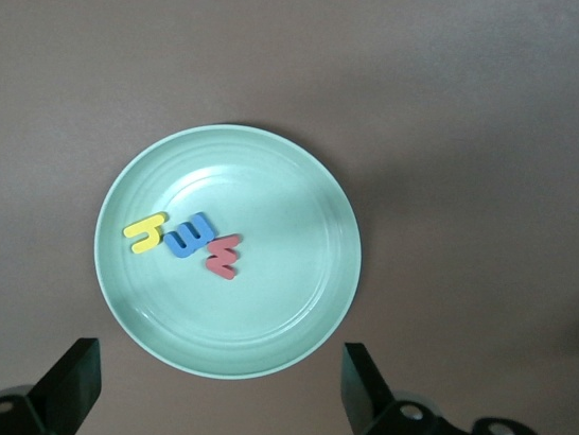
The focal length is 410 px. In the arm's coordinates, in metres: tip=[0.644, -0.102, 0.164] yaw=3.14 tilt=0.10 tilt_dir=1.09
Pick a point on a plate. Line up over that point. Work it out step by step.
Plate: pixel (260, 189)
Spot straight below the gripper: (244, 249)
Error right in the image ≈ 0.014 m
Error up in the image ≈ 0.048 m
Image right, in the arm's axes = (cos(yaw), sin(yaw)) = (cos(3.14), sin(3.14)) = (-1.000, 0.002)
Image up, in the arm's axes = (-sin(yaw), cos(yaw)) = (-0.002, -1.000)
Move = error right × image right + error up × image up = 0.014 × (-1.000, 0.002) + 0.048 × (-0.002, -1.000) = (-0.014, -0.048) m
New position = tip + move = (0.644, -0.102) + (-0.014, -0.048) = (0.630, -0.150) m
Length of the move = √((-0.014)² + (-0.048)²) = 0.050 m
Already lined up (within 0.02 m)? 0.050 ≥ 0.02, so no
